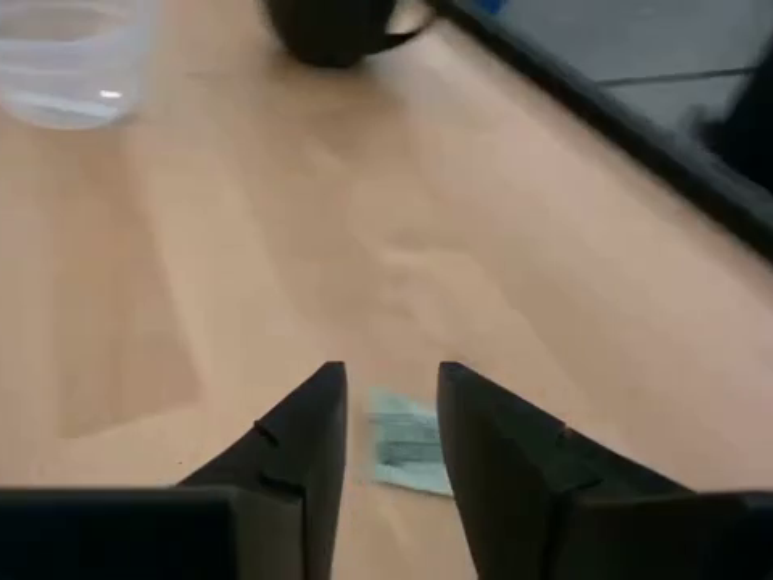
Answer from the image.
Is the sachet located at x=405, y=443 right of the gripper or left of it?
right
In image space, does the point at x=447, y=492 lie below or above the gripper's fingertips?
below
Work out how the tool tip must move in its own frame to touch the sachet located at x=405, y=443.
1.2 cm right, 6.0 cm down, 5.9 cm forward
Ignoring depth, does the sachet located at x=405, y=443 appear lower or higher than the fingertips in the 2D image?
lower
